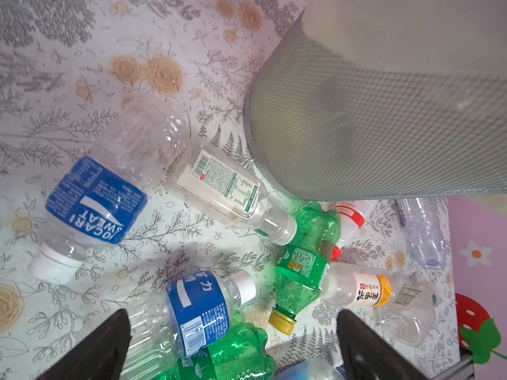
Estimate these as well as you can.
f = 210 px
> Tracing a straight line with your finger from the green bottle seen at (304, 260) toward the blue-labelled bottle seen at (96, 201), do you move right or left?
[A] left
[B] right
A
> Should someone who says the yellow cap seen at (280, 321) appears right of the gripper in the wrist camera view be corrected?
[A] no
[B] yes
A
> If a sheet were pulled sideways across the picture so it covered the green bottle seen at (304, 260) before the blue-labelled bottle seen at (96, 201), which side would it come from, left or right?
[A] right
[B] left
A
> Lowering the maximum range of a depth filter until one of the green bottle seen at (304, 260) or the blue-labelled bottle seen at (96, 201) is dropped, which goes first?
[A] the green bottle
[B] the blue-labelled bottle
A
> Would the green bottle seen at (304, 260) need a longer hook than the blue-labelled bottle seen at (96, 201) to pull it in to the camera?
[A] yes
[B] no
A
